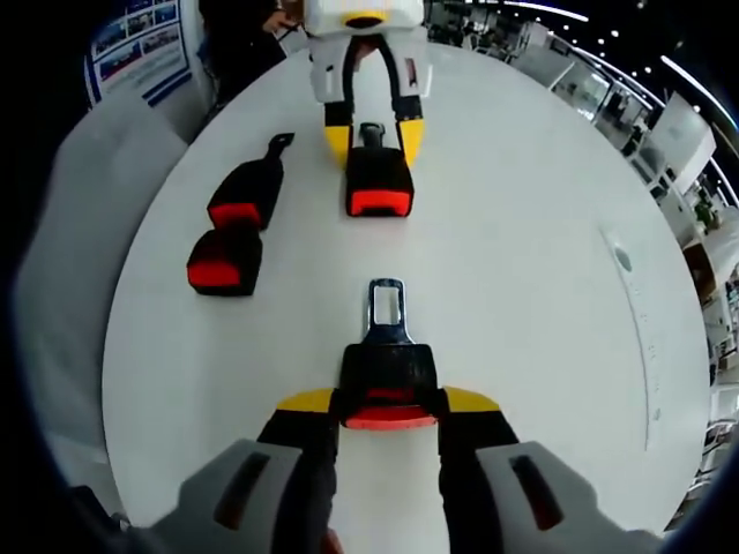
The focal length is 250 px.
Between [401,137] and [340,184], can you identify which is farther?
[340,184]

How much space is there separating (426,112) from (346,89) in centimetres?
19.0

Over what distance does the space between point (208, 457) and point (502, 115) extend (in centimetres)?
58.8

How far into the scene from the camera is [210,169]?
220mm

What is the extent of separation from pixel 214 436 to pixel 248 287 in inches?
4.16

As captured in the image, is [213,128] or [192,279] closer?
[192,279]

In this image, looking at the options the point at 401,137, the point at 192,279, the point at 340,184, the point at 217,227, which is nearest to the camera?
the point at 192,279

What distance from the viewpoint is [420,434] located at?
0.121m

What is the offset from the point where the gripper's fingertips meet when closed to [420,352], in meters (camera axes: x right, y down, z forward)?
(0.019, -0.024, 0.000)

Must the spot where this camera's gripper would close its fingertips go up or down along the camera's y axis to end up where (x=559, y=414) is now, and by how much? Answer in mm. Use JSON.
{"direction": "down", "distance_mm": 37}

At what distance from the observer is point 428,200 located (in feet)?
0.661

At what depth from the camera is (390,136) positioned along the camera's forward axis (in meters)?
0.248

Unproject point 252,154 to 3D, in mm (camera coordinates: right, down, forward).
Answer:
(-147, -149, 230)

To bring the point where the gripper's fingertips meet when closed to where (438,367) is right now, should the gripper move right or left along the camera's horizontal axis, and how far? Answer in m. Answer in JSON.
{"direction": "right", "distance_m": 0.033}

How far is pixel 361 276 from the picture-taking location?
0.165 metres

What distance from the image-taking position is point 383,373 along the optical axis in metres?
0.117

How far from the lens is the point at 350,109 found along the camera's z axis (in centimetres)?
16.5

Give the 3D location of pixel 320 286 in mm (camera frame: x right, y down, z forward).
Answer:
(-39, 4, 160)

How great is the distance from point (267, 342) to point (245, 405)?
0.147 ft

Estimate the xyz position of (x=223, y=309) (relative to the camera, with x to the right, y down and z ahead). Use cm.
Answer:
(-11.0, 2.0, 14.7)

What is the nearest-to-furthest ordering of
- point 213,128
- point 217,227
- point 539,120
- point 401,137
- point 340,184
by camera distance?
point 217,227 → point 401,137 → point 340,184 → point 213,128 → point 539,120

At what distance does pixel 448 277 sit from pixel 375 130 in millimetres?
186

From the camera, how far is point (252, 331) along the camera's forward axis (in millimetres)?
143

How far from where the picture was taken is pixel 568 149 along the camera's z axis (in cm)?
31.5

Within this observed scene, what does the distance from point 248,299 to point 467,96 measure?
50.5 cm

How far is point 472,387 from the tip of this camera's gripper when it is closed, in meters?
0.056

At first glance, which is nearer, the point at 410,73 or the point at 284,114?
the point at 410,73
